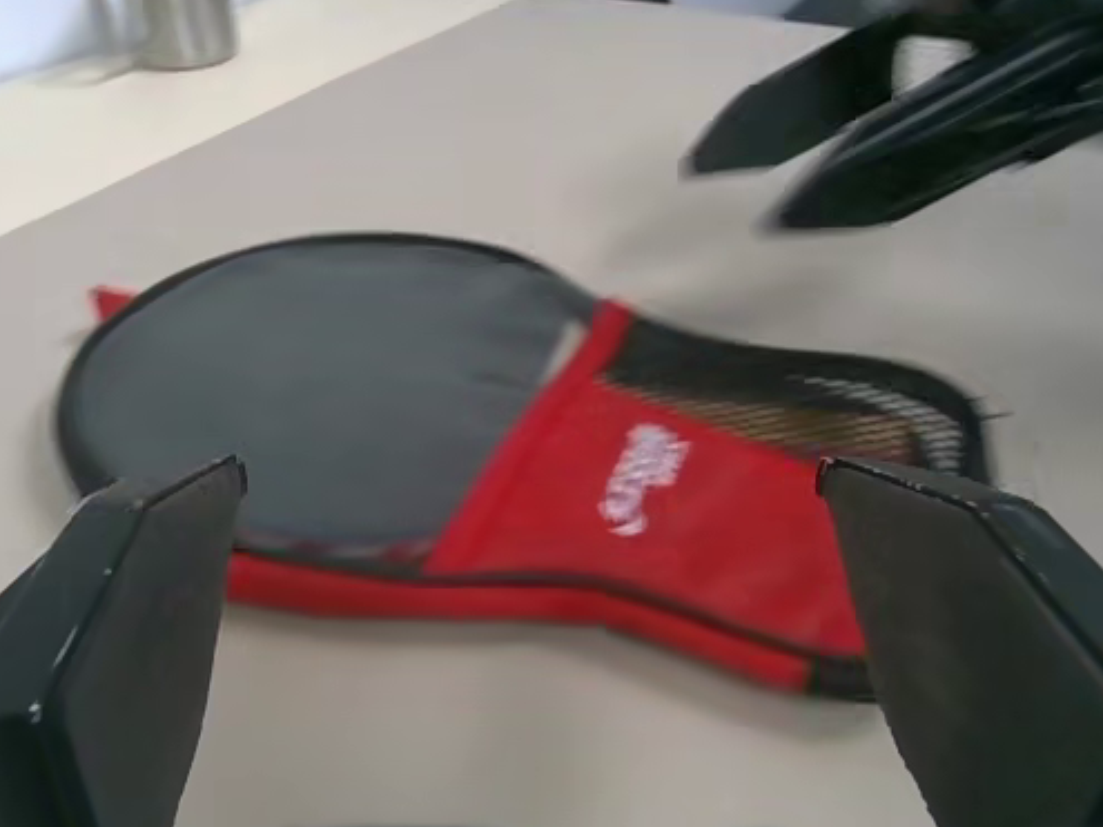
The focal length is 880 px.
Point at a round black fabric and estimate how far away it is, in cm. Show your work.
Location: (362, 366)
Edges: (63, 392), (535, 392)
Size in the image = 535 − 63 = 472 px
True size ≈ 15.9 cm
Depth = focal length × true size / size in the image = 880 × 15.9 / 472 = 29.6 cm
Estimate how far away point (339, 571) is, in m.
0.226
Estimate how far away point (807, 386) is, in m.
0.279
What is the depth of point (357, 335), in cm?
32.1
